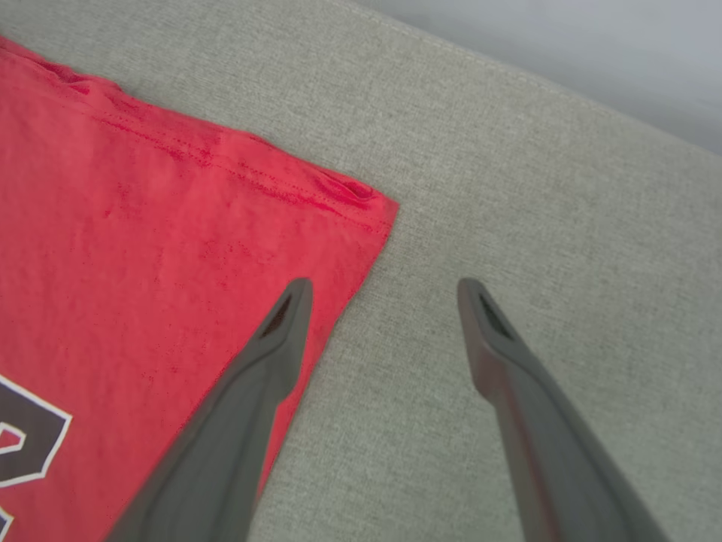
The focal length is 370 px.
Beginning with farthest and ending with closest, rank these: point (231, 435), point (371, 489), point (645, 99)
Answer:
point (645, 99) → point (371, 489) → point (231, 435)

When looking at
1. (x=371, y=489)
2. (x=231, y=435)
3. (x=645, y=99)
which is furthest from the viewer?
(x=645, y=99)

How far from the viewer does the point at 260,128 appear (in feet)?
0.60

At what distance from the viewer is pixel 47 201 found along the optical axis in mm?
180

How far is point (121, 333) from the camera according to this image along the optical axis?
0.566ft

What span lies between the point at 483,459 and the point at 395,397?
5.0 centimetres

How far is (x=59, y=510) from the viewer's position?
17.0 centimetres

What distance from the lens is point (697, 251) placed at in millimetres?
174

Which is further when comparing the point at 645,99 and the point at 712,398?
the point at 645,99

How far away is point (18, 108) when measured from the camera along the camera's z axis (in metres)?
0.19

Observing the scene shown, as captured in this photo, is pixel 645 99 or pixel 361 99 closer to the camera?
pixel 361 99

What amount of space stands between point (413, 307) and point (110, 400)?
0.475 ft

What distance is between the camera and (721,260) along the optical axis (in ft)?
0.57

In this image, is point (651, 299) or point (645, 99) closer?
point (651, 299)

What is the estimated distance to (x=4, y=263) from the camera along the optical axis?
0.585 ft

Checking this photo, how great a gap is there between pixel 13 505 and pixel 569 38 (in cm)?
46.2

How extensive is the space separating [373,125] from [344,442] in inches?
5.98

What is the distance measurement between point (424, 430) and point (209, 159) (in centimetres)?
16.3

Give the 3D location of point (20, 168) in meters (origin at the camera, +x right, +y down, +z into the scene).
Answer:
(-0.168, -0.051, 0.182)

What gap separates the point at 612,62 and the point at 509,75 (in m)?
0.17

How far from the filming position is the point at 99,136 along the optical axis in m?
0.18

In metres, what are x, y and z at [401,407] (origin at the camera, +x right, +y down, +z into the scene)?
(0.018, 0.062, 0.167)

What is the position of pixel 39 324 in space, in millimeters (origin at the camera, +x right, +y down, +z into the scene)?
(-151, 25, 175)
